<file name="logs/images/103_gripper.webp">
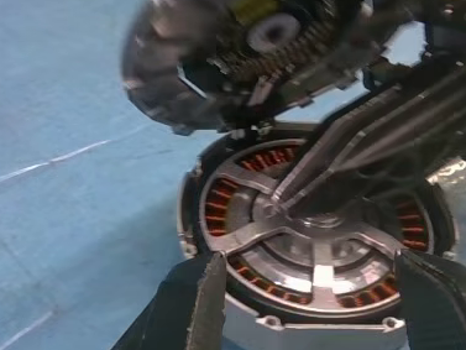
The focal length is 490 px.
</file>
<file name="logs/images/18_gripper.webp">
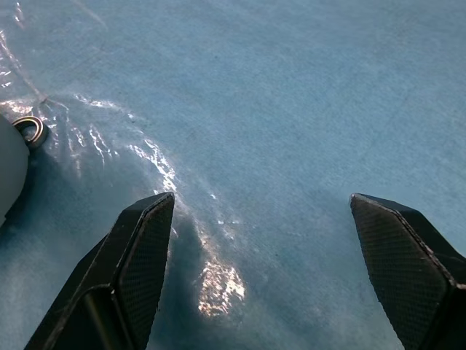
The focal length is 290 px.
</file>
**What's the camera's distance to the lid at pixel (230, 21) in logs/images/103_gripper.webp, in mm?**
128

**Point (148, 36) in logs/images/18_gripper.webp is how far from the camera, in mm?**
175

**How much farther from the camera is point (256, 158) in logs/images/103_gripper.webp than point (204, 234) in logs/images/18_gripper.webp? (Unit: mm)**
55

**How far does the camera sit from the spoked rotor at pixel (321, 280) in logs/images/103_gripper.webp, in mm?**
138

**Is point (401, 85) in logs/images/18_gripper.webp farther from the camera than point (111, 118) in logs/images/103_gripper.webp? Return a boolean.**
False

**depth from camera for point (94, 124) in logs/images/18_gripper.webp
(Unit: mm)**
142

